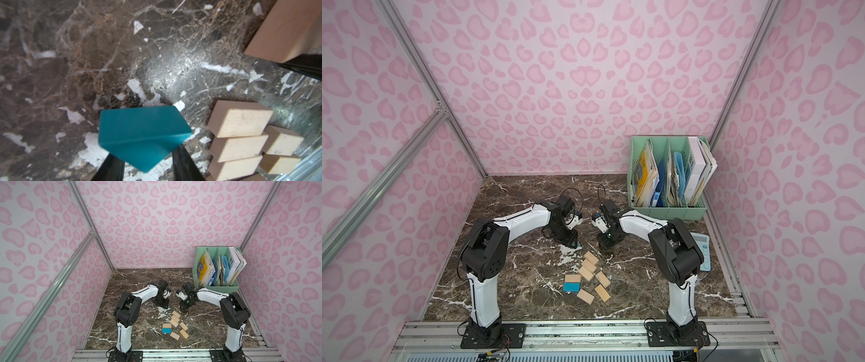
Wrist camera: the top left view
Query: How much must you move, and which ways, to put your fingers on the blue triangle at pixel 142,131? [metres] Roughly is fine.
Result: left by 0.00 meters / up by 0.03 meters / back by 0.01 meters
